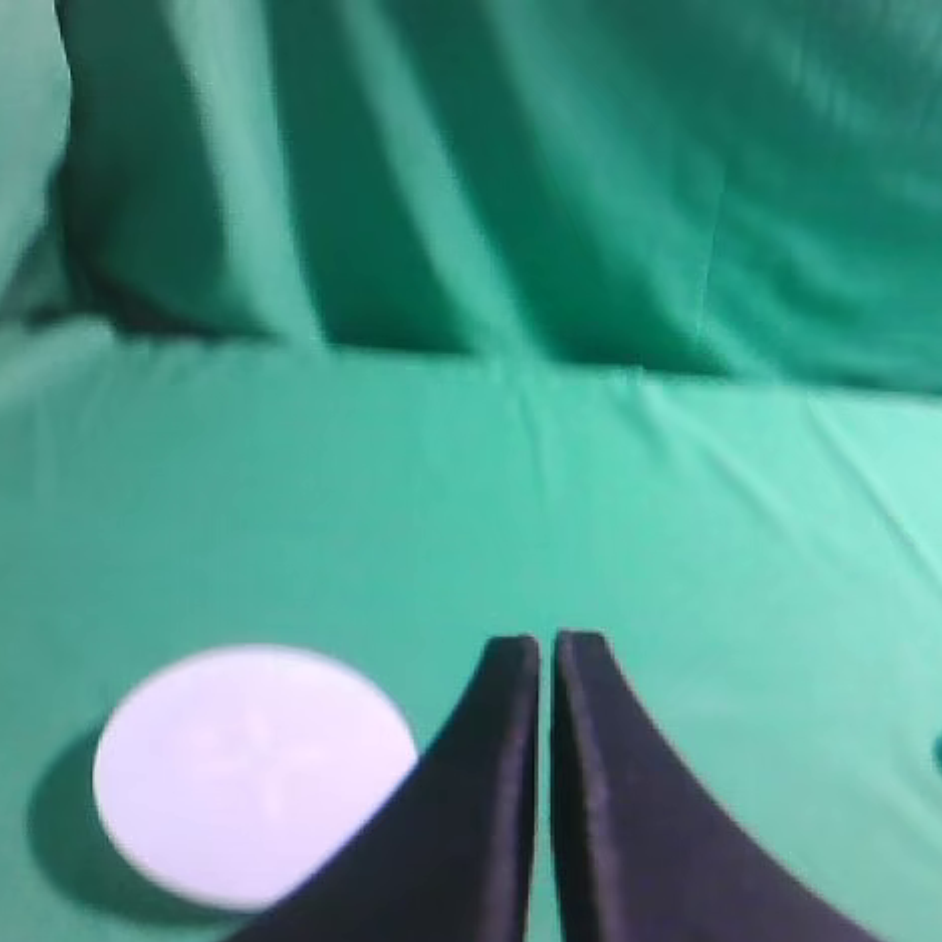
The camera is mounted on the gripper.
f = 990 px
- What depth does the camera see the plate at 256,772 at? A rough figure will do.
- Roughly 0.37 metres.
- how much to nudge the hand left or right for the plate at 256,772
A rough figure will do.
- Something like 0.11 metres to the left.
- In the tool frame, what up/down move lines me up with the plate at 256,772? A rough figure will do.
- Go 0.17 metres down.
